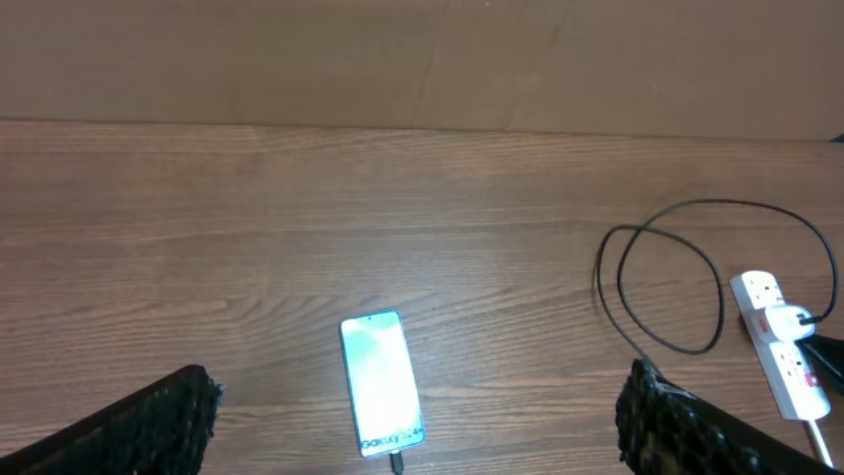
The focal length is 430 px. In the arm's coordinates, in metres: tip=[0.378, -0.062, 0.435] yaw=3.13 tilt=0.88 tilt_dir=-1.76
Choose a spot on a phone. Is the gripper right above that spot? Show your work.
Phone: at (379, 371)
Spot straight below the gripper: (343, 414)
Offset right in the picture ≈ 0.039 m
Offset up in the picture ≈ 0.049 m
Picture right, in the arm's axes = (cos(yaw), sin(yaw)) = (cos(3.13), sin(3.13)) = (-1.000, 0.012)
Picture up, in the arm's axes = (-sin(yaw), cos(yaw)) = (-0.012, -1.000)
Move = offset right * picture right + offset up * picture up = 0.039 * (-1.000, 0.012) + 0.049 * (-0.012, -1.000) = (-0.040, -0.049) m
New position = tip + move = (0.378, -0.062) + (-0.040, -0.049) = (0.338, -0.111) m
Distance to move = sqrt((-0.040)^2 + (-0.049)^2) = 0.063 m
Lined up (within 0.02 m)? 0.063 >= 0.02, so no
